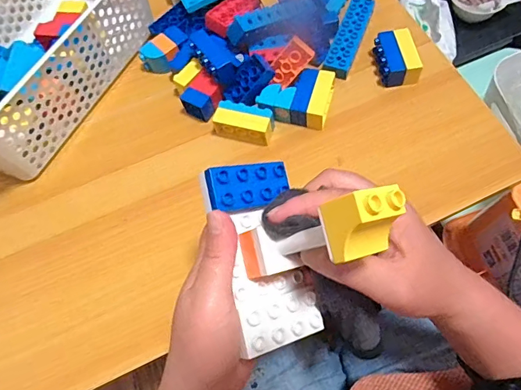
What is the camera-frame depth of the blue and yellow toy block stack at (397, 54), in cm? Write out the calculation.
Edge pixels: (388, 30), (404, 85)
True span parallel to the image plane ≈ 7.0 cm
Span in the image = √((404 - 388)² + (85 - 30)²) = 57 px
Focal length ≈ 420 px
Depth = focal length · true span / span in the image = 420 · 7.0 / 57 = 51.6 cm
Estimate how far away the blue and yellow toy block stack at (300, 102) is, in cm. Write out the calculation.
Edge pixels: (256, 99), (331, 99)
True span parallel to the image plane ≈ 8.9 cm
Span in the image = 331 - 256 = 75 px
Depth = focal length · true span / span in the image = 420 · 8.9 / 75 = 49.8 cm
